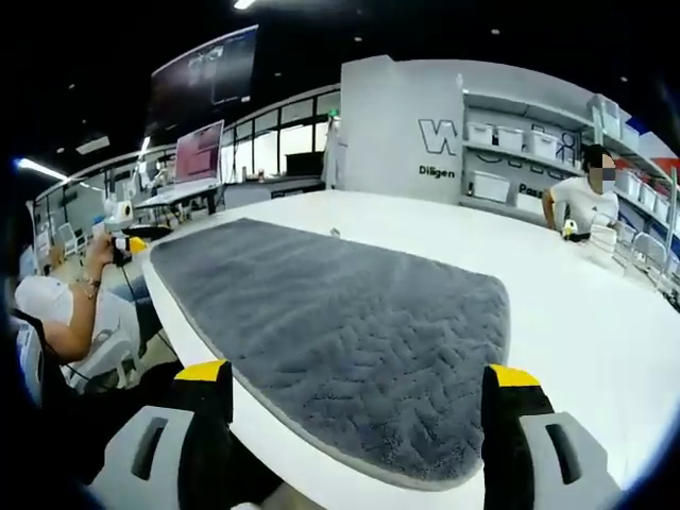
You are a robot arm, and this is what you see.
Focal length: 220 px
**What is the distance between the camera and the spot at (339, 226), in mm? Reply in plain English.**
The distance from the camera to the spot at (339, 226) is 578mm.

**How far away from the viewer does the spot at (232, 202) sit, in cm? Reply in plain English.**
The z-distance from the camera to the spot at (232, 202) is 259.3cm.

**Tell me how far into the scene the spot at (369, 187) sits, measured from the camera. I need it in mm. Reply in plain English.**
Relative to the camera, the spot at (369, 187) sits at a depth of 2900mm.

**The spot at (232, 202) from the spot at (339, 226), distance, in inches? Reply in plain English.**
In the real scene, the spot at (232, 202) and the spot at (339, 226) are separated by 104.6in, point to point.

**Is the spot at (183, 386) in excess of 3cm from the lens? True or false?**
true

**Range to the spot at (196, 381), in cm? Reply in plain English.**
From the viewpoint of this photo, the spot at (196, 381) is 7.2cm away.

